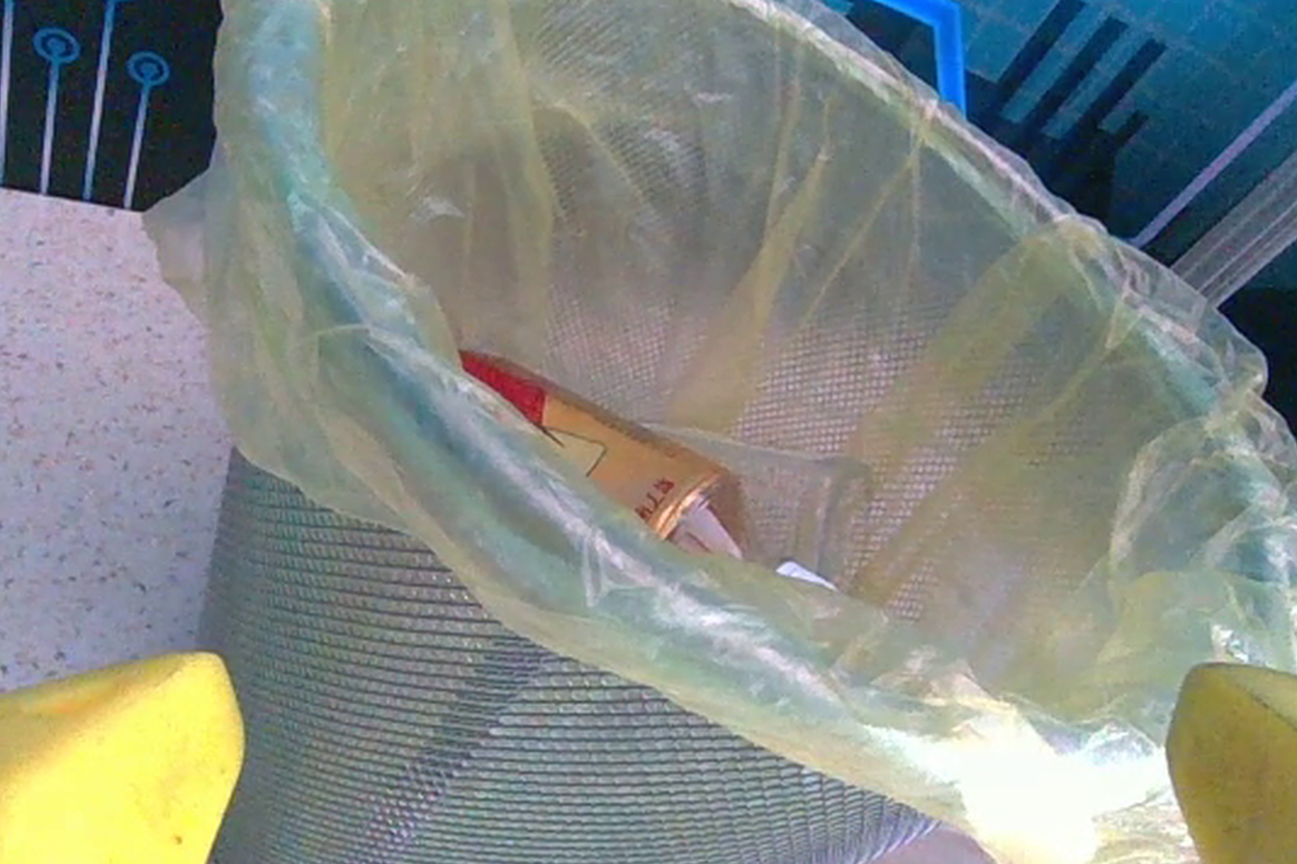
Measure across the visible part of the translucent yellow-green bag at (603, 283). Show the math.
Real span ~ 22.8 cm
Edge pixels: (218, 86), (1296, 640)
Span in pixels = sqrt((1296 - 218)**2 + (640 - 86)**2) = 1212 px
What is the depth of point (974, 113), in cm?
61.8
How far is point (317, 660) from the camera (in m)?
0.20
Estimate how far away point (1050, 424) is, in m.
0.30
